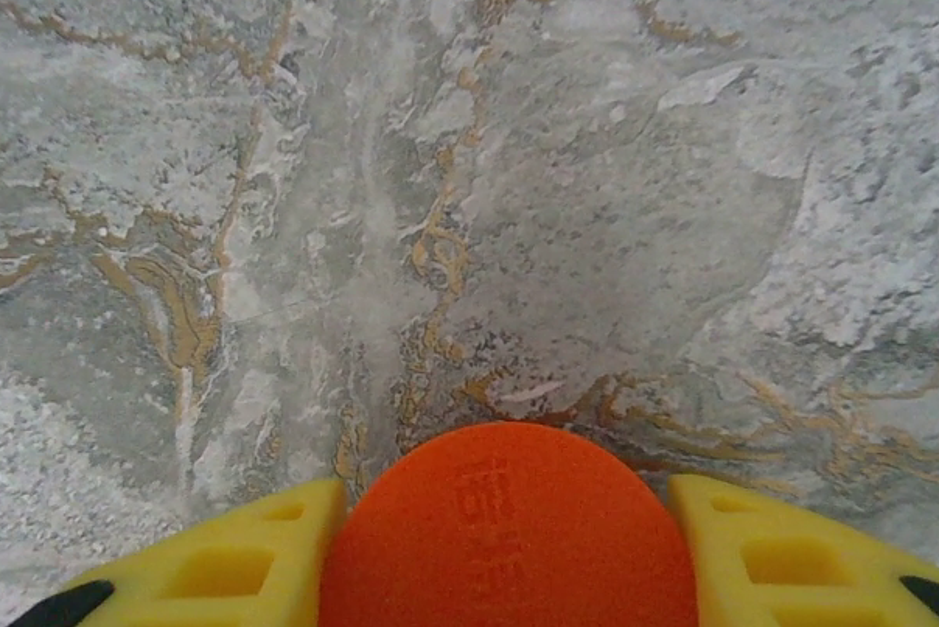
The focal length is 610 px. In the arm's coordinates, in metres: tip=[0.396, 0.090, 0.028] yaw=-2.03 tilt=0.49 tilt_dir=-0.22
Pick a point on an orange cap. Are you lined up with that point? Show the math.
Orange cap: at (506, 539)
Spot straight below the gripper: (501, 512)
Error right in the image ~ 0.002 m
Error up in the image ~ 0.001 m
Image right, in the arm's axes = (cos(yaw), sin(yaw)) = (cos(-2.03), sin(-2.03)) = (-0.443, -0.896)
Image up, in the arm's axes = (-sin(yaw), cos(yaw)) = (0.896, -0.443)
Move = error right * image right + error up * image up = 0.002 * (-0.443, -0.896) + 0.001 * (0.896, -0.443) = (0.000, -0.002) m
Target = tip + move = (0.396, 0.090) + (0.000, -0.002) = (0.396, 0.088) m
Distance to move = sqrt(0.000**2 + (-0.002)**2) = 0.002 m
Lined up (within 0.02 m)? 0.002 < 0.02, so yes
